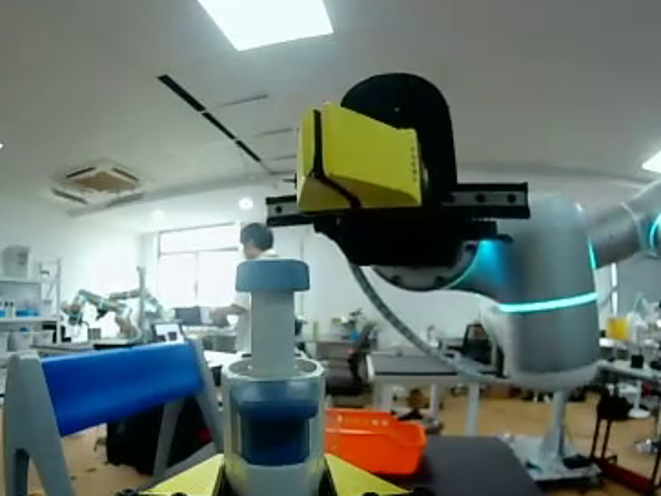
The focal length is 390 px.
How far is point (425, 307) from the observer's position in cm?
535.1

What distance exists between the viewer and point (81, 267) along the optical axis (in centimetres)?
485.9

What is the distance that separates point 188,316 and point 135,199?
7.271ft

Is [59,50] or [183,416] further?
[59,50]

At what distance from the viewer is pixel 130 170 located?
3.816m

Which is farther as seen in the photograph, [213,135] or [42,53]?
[213,135]

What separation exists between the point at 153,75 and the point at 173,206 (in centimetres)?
294.2

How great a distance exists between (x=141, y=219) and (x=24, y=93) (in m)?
3.637

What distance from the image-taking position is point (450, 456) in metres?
0.730

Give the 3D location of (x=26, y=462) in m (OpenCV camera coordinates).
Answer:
(-0.250, 0.170, 0.209)

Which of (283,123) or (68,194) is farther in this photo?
(68,194)

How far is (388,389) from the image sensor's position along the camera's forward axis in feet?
6.648

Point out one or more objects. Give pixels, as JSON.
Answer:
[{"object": "pipette", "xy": [272, 407]}]

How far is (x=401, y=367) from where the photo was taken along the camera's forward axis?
2.143m

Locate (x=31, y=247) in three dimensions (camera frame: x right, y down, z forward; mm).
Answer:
(-3870, -181, 3995)

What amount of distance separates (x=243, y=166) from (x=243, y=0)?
2535 millimetres

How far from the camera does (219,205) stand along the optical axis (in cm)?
507.2

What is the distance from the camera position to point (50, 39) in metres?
1.597
